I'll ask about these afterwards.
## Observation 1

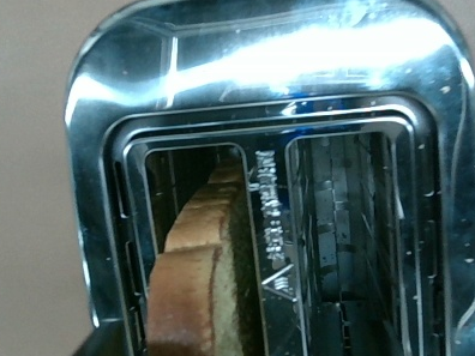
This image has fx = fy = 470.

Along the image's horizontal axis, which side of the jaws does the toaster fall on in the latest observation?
Right
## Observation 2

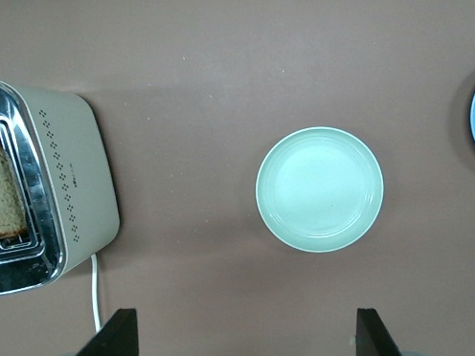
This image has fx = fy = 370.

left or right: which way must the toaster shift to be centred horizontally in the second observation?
Right
